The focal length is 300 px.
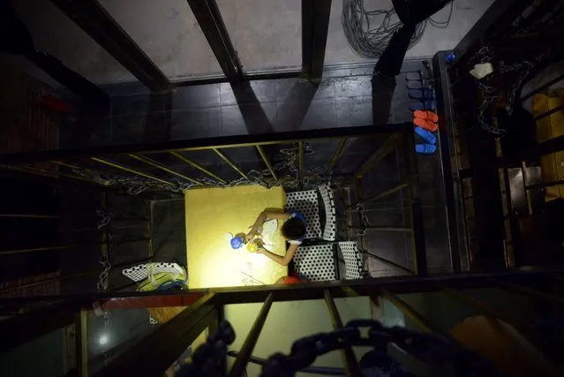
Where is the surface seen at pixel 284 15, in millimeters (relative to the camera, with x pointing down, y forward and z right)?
(-1967, 3443, 30)

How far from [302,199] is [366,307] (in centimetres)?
173

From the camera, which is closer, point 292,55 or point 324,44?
point 324,44

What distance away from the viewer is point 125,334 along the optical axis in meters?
3.32

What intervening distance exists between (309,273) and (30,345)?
2.44m

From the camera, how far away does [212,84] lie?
11.0 feet

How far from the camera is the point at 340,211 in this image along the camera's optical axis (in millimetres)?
3527

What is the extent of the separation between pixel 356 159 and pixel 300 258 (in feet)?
4.16

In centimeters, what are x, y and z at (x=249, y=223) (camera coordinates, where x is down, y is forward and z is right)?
(38, 324, -35)

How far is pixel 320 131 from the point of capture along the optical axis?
1.39 meters

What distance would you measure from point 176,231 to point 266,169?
131 centimetres

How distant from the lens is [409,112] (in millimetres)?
3252

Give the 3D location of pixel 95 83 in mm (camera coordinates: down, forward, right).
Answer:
(-1192, 3438, -2114)

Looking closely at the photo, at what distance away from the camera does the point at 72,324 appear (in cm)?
139

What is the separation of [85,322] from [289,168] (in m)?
2.26

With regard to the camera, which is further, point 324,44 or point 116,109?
point 116,109

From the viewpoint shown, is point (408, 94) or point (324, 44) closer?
point (324, 44)

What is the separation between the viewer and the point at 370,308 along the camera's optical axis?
5.78 ft

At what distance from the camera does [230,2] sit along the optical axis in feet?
11.4

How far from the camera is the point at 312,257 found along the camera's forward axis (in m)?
3.44

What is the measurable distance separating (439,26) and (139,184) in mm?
3656
